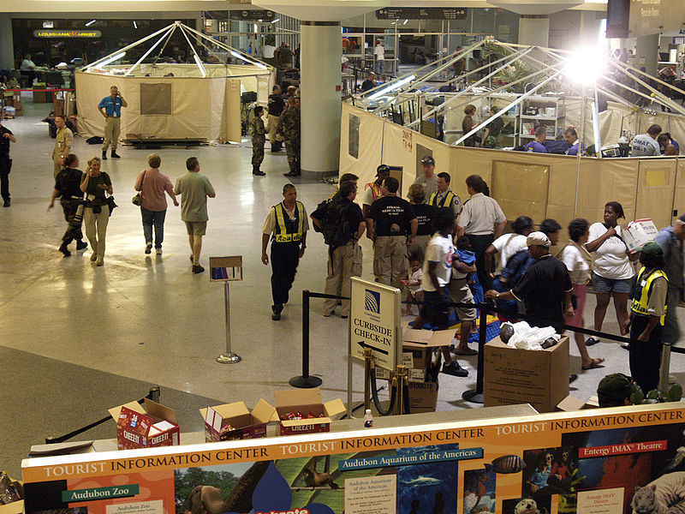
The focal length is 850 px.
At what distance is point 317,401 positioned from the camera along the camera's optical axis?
4.94 metres

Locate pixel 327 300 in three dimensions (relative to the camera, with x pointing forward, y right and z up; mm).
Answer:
(10648, -188, -543)

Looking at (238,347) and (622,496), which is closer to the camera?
(622,496)

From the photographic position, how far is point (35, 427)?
24.3 ft

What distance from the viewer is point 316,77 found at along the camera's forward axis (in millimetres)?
17906

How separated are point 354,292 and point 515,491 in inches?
119

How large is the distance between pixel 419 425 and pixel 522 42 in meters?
22.8

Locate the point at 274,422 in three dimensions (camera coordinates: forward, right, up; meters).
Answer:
(5.39, -0.43, -1.05)

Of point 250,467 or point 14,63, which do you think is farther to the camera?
point 14,63

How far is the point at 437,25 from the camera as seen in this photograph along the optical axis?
38469 millimetres

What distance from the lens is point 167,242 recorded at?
13664mm

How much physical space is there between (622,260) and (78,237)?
7.98 meters

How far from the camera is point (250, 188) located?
17609 mm

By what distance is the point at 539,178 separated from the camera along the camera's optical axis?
37.9 feet

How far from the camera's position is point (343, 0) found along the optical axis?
16.7 metres

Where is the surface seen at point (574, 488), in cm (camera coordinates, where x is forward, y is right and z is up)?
(399, 110, -109)

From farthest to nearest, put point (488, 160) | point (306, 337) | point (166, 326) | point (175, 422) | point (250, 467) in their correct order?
point (488, 160) → point (166, 326) → point (306, 337) → point (175, 422) → point (250, 467)

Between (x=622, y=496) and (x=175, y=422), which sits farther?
(x=175, y=422)

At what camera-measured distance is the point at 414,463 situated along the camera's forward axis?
152 inches

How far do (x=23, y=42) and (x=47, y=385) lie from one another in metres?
35.0

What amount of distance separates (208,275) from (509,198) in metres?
4.39

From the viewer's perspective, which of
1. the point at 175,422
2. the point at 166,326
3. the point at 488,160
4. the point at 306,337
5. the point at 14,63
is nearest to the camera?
the point at 175,422

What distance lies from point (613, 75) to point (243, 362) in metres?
20.0
